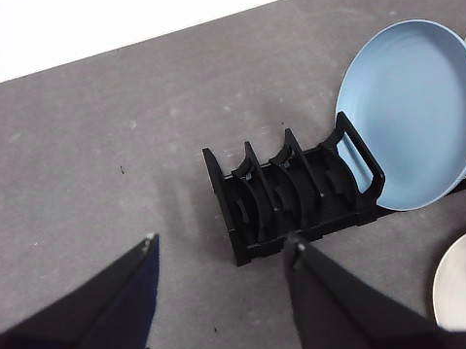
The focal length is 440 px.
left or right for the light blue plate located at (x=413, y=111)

Right.

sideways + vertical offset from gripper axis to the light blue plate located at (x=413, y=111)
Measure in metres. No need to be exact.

Right by 0.21 metres, down by 0.05 metres.

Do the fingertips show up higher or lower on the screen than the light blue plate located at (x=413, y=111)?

Lower.

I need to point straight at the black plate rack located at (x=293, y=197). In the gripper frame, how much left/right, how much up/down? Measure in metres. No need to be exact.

Right by 0.09 metres, down by 0.16 metres.

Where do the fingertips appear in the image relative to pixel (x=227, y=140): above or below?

Below.

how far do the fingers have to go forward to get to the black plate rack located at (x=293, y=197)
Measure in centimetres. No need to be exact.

37 centimetres.

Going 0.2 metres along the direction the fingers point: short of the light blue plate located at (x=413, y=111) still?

Yes.

